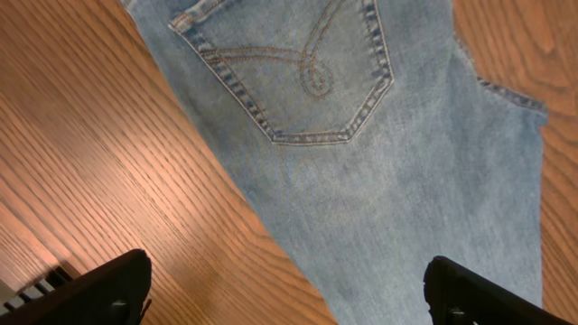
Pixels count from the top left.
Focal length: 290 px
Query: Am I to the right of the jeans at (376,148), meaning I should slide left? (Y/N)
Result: N.
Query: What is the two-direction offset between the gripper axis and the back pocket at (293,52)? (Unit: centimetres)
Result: Right by 0.4 centimetres, then up by 4.8 centimetres.
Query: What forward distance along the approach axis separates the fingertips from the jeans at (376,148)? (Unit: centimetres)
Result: Approximately 17.1 centimetres.
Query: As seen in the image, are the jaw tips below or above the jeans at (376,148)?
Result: Below.
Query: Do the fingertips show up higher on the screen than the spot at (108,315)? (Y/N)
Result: Y.
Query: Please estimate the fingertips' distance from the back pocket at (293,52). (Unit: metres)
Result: Approximately 0.187 metres.
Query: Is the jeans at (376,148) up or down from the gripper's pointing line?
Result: Down.
